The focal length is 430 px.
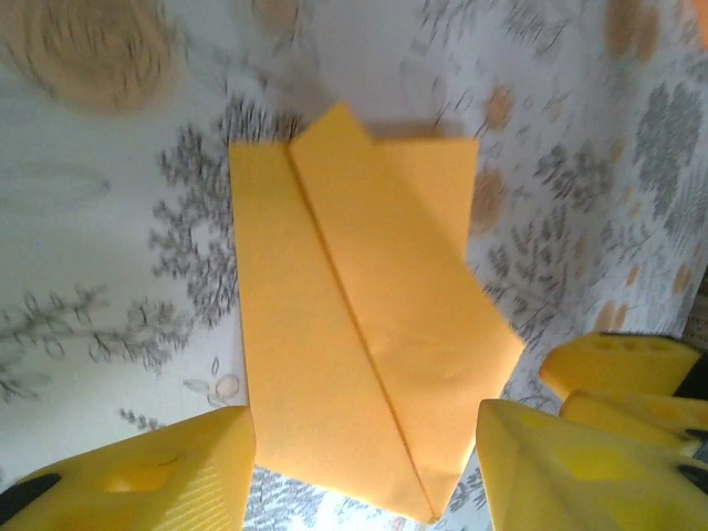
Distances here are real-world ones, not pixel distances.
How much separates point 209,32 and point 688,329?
750mm

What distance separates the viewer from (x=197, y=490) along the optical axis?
2.54 inches

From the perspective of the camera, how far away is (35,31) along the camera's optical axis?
0.08 metres

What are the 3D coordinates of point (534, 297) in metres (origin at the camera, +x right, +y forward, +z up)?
(0.100, 0.242, -0.017)

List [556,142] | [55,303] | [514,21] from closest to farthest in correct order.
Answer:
[55,303] → [514,21] → [556,142]

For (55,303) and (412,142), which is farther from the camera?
(412,142)

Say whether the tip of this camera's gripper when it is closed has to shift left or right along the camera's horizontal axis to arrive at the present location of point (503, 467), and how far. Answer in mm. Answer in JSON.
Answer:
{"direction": "right", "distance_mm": 25}

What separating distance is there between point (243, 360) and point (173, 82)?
7.5 cm

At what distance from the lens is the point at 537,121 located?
19.5 centimetres

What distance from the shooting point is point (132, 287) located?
0.327ft

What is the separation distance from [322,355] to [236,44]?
0.09 meters

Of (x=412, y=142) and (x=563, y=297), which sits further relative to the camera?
(x=563, y=297)

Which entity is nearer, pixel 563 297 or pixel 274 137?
pixel 274 137

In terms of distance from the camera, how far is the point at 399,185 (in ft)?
0.45

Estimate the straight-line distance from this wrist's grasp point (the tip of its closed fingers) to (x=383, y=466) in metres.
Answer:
0.10

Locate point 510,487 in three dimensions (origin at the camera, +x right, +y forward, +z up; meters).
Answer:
(0.027, 0.074, -0.038)

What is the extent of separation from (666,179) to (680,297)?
0.781ft

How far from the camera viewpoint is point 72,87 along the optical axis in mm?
83

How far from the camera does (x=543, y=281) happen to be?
0.803 feet

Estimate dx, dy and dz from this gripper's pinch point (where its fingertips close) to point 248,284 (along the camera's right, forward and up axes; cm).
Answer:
(-3.2, 2.6, 2.9)

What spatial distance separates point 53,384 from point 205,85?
7.5cm

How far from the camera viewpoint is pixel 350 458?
0.16 metres

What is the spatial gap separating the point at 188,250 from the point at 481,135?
122mm

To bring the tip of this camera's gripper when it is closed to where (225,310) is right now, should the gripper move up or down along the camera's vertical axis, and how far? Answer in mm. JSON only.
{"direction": "up", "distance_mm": 22}

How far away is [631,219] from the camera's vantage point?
317 millimetres

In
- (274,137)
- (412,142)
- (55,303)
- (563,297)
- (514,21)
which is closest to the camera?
(55,303)

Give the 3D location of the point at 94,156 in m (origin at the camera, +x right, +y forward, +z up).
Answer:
(-0.054, 0.088, 0.023)
